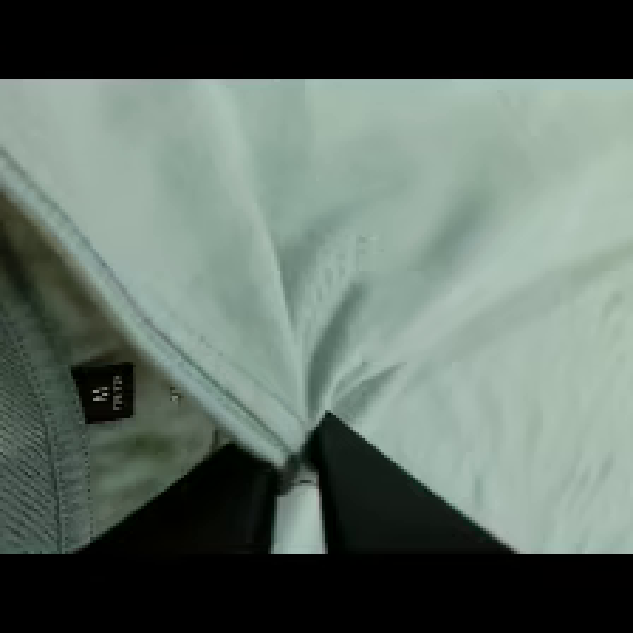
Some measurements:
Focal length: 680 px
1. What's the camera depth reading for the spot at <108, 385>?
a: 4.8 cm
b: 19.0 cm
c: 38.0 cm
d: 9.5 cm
b
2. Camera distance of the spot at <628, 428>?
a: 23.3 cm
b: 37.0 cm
b
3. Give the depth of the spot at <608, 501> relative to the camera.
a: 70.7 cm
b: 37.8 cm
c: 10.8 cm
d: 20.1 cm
b
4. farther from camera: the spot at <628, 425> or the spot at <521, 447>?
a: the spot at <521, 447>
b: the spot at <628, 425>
b
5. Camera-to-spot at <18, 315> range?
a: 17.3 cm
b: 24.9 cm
a
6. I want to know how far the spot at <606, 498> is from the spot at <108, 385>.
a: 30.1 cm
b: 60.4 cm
a
